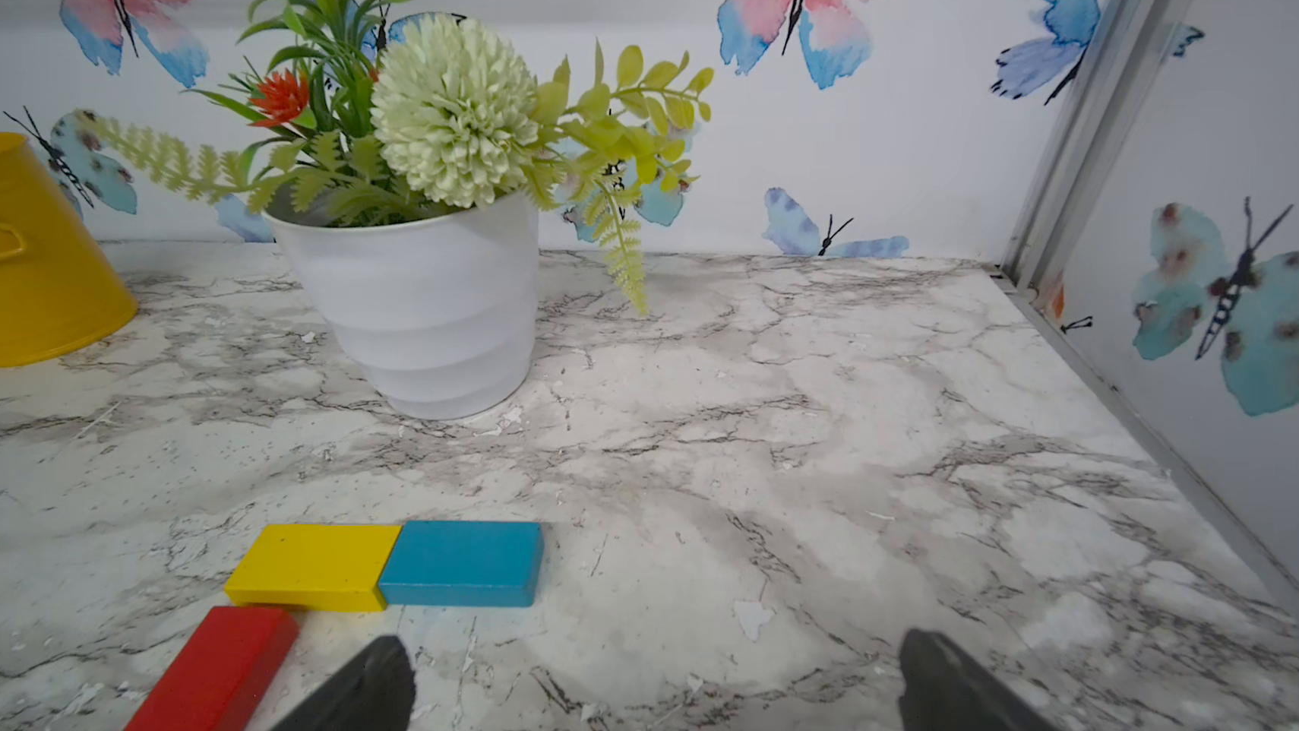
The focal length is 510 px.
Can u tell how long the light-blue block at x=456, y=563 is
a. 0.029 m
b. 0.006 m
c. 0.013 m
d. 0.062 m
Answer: d. 0.062 m
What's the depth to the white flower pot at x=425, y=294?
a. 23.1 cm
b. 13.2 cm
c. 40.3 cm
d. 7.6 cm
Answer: a. 23.1 cm
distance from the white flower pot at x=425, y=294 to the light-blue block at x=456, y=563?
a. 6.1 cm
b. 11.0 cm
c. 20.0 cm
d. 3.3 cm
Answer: b. 11.0 cm
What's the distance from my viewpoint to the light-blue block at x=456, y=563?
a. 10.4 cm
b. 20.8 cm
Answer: b. 20.8 cm
